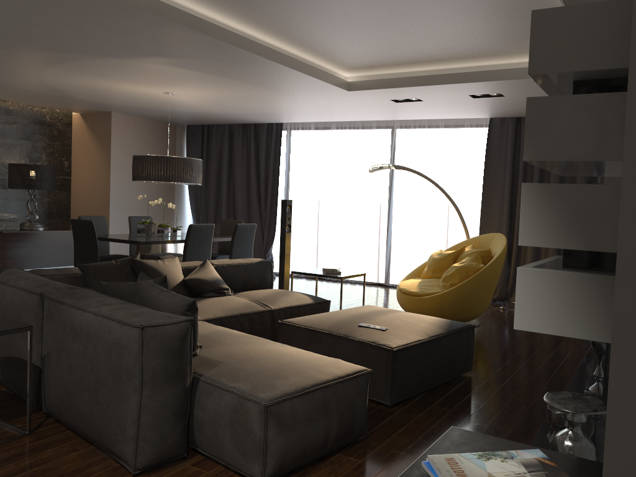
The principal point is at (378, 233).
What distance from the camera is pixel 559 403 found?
6.18 feet

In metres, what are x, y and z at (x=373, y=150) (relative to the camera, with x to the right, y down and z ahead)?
(-0.07, -1.28, 8.51)

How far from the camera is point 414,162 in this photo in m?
8.29

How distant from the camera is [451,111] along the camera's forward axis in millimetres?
7001

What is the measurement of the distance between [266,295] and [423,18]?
2579 mm

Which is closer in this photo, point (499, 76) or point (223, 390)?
point (223, 390)

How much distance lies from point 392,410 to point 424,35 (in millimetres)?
3024

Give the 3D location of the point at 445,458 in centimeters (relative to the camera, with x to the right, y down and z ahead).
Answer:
(17, 58, 142)

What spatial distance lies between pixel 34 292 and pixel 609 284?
10.3ft

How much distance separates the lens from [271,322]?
4.34 meters

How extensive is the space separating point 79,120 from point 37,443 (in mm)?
7268

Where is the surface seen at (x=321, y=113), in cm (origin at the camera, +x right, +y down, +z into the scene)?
(-79, -167, 765)

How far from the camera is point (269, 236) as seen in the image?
9.20 m

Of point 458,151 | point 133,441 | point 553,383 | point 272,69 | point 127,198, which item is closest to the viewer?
point 133,441

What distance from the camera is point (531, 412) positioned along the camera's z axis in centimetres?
340

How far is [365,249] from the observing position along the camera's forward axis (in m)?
8.68

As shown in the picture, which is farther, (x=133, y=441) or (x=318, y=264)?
(x=318, y=264)

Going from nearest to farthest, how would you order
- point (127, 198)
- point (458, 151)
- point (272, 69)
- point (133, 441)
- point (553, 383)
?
point (133, 441)
point (553, 383)
point (272, 69)
point (458, 151)
point (127, 198)

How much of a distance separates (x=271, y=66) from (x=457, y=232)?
394 centimetres

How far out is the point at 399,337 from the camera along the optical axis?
3535 millimetres

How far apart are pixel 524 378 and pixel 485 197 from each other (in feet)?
12.4

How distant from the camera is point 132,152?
8.69 meters

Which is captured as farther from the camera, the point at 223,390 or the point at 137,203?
the point at 137,203
